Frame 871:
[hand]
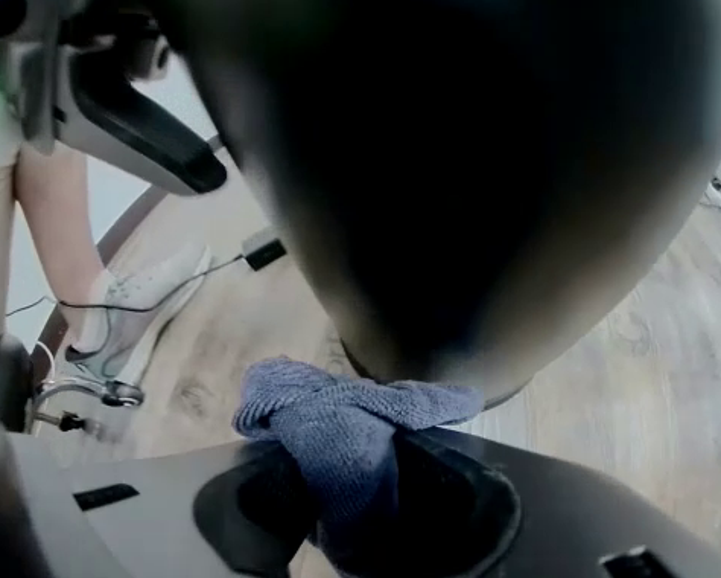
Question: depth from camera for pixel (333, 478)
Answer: It's 6.0 centimetres away.

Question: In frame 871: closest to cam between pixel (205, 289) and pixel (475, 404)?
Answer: Pretty sure it's pixel (475, 404).

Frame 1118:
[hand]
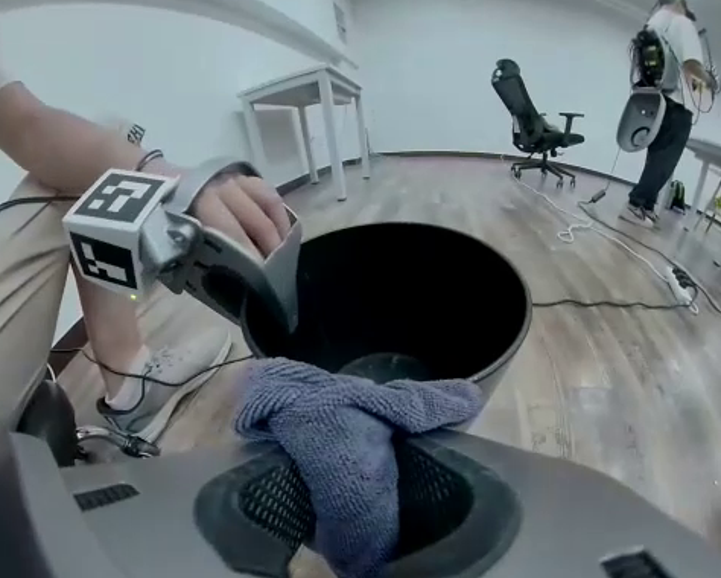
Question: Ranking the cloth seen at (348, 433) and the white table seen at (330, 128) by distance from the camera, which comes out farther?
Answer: the white table

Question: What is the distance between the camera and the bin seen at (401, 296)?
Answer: Looks like 24.9 centimetres.

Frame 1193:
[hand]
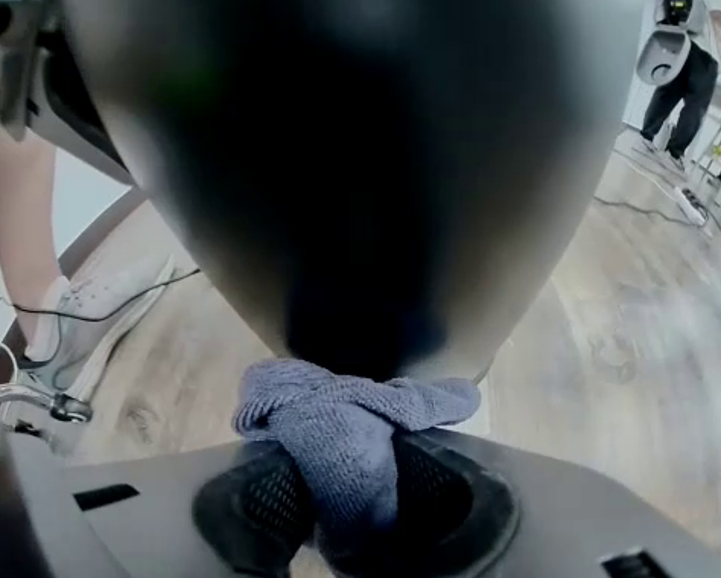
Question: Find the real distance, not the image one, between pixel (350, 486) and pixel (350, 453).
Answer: That's roughly 1.3 centimetres.

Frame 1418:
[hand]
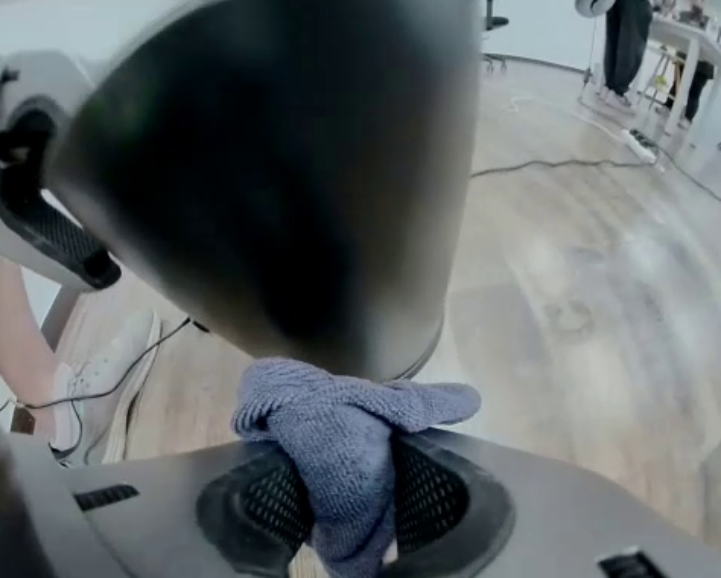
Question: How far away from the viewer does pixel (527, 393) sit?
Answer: 18.7 centimetres, roughly.

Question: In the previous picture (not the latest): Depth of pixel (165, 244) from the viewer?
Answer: Pixel (165, 244) sits about 42.2 centimetres away.

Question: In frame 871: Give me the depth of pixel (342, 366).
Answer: It's roughly 22.1 centimetres from the lens.

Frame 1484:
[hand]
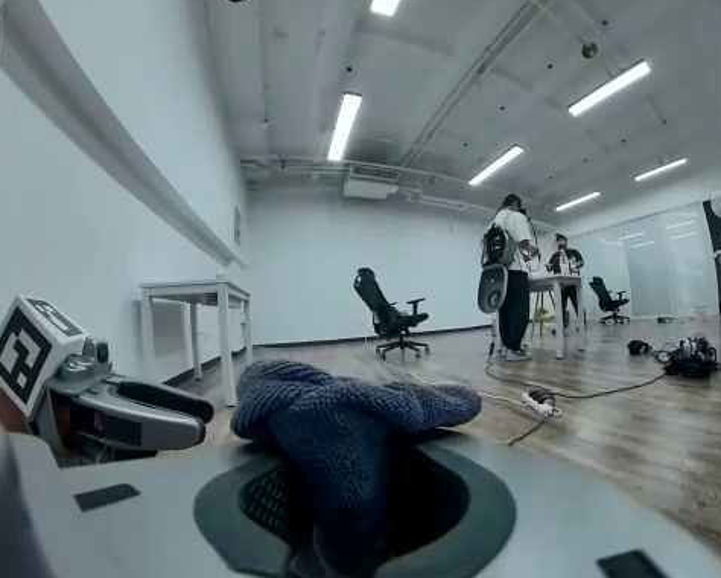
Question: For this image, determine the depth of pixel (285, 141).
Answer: Looks like 315.8 centimetres.

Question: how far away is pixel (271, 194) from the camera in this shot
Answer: The camera is 396.4 centimetres from pixel (271, 194).

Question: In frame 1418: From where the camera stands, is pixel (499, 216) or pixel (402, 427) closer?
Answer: Pixel (402, 427), I think.

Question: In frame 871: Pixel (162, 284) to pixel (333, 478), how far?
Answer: That's roughly 38.6 centimetres.

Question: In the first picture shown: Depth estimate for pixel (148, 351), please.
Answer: Its depth is about 28.0 centimetres.

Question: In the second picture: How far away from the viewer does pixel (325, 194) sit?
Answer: Depth: 162.1 centimetres.

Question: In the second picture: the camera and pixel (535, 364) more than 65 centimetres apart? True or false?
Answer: false

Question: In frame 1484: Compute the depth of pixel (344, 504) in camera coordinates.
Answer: Estimated at 6.1 centimetres.

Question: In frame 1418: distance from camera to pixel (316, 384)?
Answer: Close to 7.1 centimetres.

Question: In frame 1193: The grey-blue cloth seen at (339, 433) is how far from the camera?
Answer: Looks like 6.3 centimetres.

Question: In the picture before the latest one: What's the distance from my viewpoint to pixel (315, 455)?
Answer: Pixel (315, 455) sits about 5.9 centimetres away.

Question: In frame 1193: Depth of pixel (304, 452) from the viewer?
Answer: Estimated at 6.1 centimetres.

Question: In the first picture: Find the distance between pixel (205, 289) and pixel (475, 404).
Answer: Close to 40.8 centimetres.

